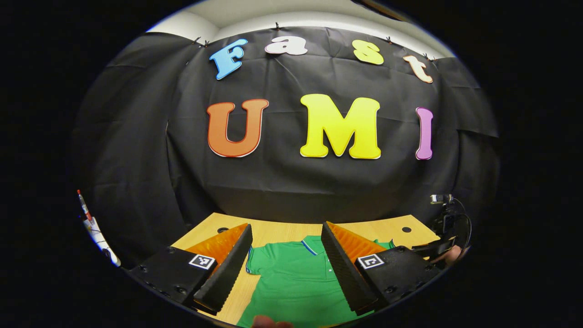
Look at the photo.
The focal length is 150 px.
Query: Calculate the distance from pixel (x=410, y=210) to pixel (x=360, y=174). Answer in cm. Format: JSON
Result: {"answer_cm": 42.7}
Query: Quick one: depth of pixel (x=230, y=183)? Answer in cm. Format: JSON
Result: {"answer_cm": 61.4}
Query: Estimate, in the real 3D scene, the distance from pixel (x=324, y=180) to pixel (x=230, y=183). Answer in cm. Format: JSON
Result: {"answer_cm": 40.9}
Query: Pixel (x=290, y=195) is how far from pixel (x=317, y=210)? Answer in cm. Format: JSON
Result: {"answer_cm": 14.1}
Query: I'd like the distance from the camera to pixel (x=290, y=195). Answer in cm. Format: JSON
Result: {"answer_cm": 59.4}
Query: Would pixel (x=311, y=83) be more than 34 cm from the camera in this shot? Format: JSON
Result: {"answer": true}
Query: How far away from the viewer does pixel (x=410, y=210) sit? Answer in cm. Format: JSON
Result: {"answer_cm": 55.6}
